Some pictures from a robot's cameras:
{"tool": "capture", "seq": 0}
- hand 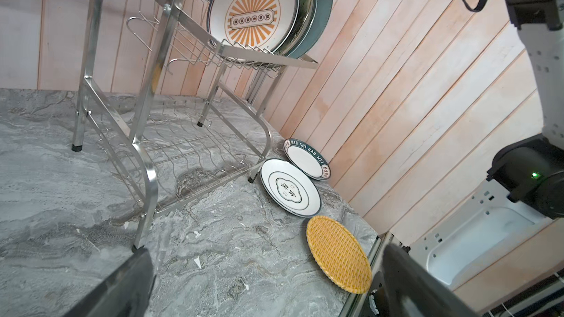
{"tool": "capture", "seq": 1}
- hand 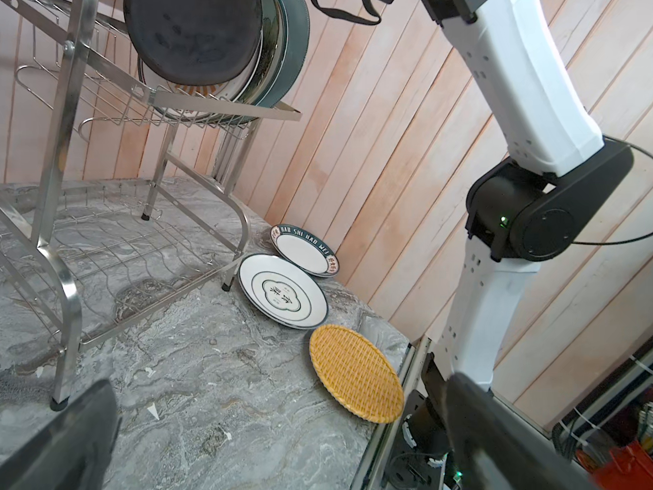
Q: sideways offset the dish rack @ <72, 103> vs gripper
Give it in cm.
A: left: 16.6
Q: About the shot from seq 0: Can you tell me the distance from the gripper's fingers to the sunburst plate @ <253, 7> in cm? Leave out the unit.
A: 41.8
